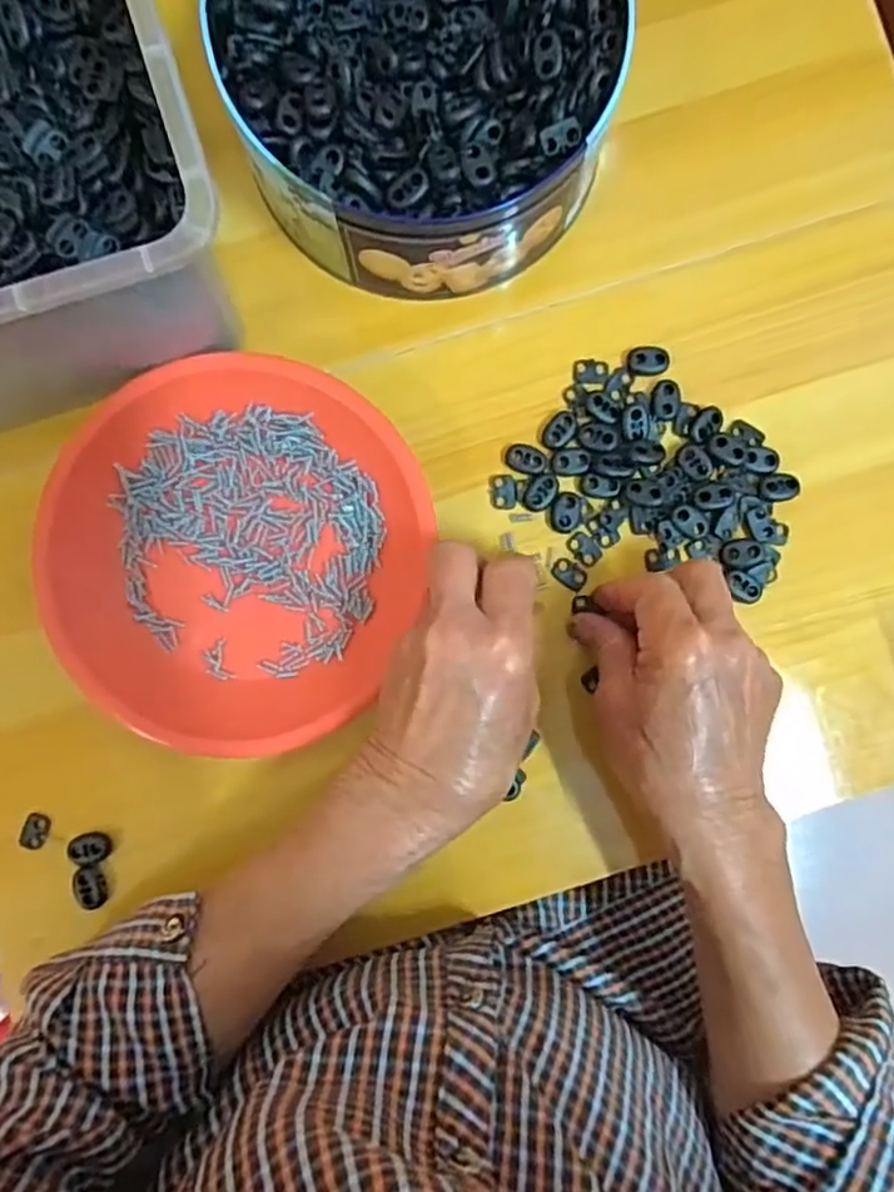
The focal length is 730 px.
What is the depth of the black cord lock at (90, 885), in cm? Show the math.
Edges: (91, 865), (91, 911)
Actual size ≈ 2.4 cm
Size in pixels = 911 − 865 = 46 px
Depth = focal length × actual size / size in pixels = 730 × 2.4 / 46 = 38.1 cm
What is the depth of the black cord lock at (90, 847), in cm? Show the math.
Edges: (66, 849), (114, 849)
Actual size ≈ 2.5 cm
Size in pixels = 114 − 66 = 48 px
Depth = focal length × actual size / size in pixels = 730 × 2.5 / 48 = 38.0 cm
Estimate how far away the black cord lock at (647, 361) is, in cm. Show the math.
Edges: (625, 361), (669, 361)
Actual size ≈ 2.4 cm
Size in pixels = 669 − 625 = 44 px
Depth = focal length × actual size / size in pixels = 730 × 2.4 / 44 = 39.8 cm
